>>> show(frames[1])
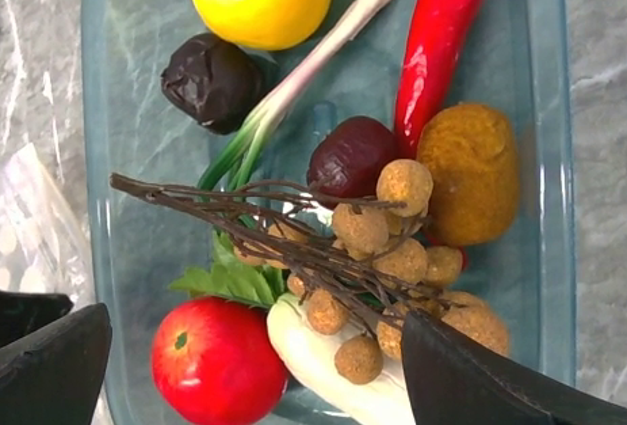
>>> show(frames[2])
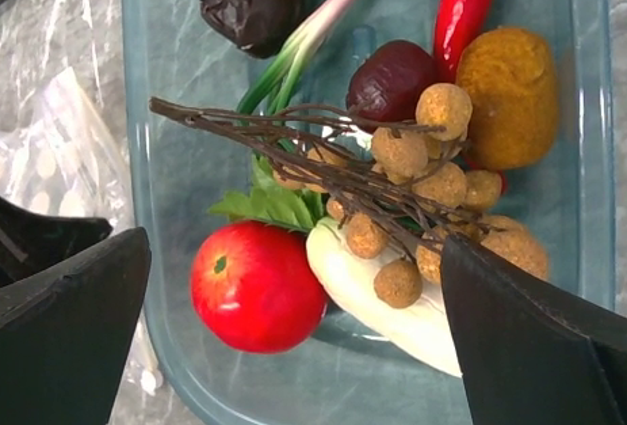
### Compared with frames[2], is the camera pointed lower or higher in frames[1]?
higher

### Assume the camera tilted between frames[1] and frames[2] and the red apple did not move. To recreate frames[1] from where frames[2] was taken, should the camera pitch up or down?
up

